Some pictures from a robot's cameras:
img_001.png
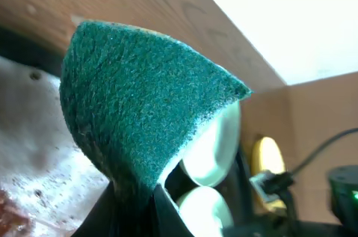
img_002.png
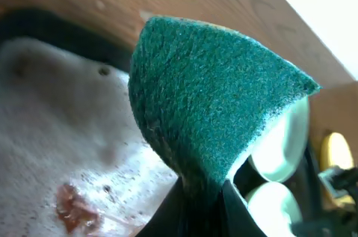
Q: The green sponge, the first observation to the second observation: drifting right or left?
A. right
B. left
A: A
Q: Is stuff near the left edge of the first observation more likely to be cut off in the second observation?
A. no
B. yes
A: A
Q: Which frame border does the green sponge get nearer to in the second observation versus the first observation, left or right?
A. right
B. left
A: A
